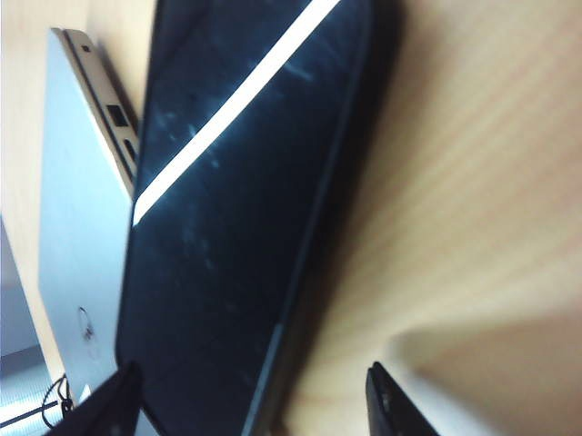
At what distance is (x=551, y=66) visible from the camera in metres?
0.07

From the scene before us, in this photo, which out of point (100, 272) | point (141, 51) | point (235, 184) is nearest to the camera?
point (235, 184)

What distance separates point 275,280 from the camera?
10.9cm

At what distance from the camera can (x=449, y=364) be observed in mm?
93

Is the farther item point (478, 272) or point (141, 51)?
point (141, 51)

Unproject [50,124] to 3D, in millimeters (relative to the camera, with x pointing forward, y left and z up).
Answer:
(248, 147, 55)

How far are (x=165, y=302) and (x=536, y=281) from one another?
11.5cm

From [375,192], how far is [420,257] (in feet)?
0.06

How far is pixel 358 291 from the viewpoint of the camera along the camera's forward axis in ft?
0.36

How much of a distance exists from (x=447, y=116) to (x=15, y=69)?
0.47 meters

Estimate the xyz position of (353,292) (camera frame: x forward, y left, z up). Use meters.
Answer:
(0.112, -0.015, -0.021)

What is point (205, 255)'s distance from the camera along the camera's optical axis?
0.415ft

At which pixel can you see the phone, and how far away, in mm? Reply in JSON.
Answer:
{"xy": [236, 210], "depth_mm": 114}

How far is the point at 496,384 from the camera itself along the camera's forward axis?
0.09 meters

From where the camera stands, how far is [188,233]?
0.13 metres

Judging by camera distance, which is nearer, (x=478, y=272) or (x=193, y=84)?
(x=478, y=272)

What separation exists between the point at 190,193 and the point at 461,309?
82mm

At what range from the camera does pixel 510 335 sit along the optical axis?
81mm
